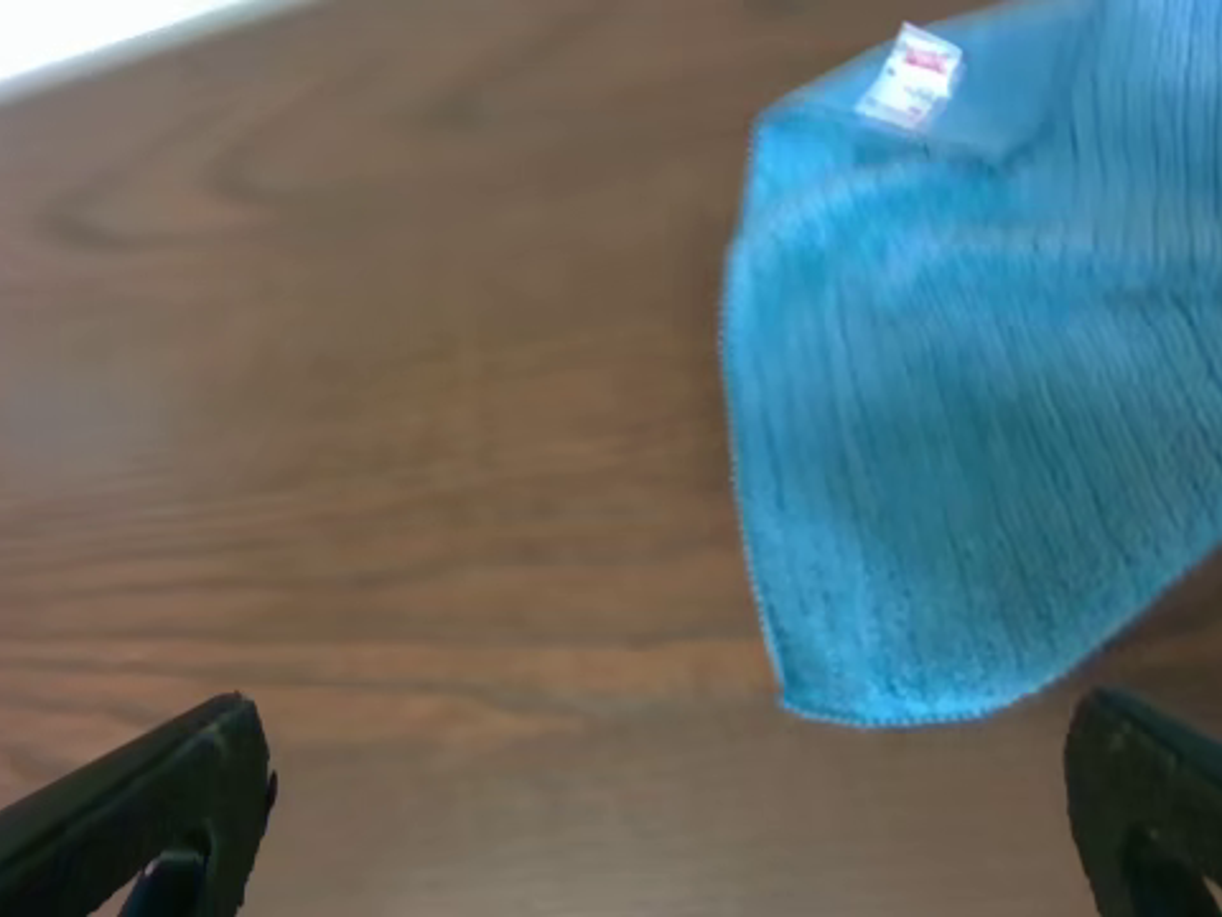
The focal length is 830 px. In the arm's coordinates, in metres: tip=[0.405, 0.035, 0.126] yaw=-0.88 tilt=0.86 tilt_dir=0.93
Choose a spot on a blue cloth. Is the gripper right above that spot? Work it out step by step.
Blue cloth: at (1083, 294)
Where the gripper would land: (792, 785)
Error right in the picture: about 0.090 m
Error up in the picture: about 0.127 m
Picture right, in the arm's axes = (cos(yaw), sin(yaw)) = (cos(-0.88), sin(-0.88)) = (0.637, -0.771)
Picture up, in the arm's axes = (-sin(yaw), cos(yaw)) = (0.771, 0.637)
Move = error right * picture right + error up * picture up = 0.090 * (0.637, -0.771) + 0.127 * (0.771, 0.637) = (0.155, 0.012) m
New position = tip + move = (0.405, 0.035) + (0.155, 0.012) = (0.560, 0.047) m
Distance to move = sqrt(0.155^2 + 0.012^2) = 0.155 m
Lined up (within 0.02 m)? 0.155 >= 0.02, so no
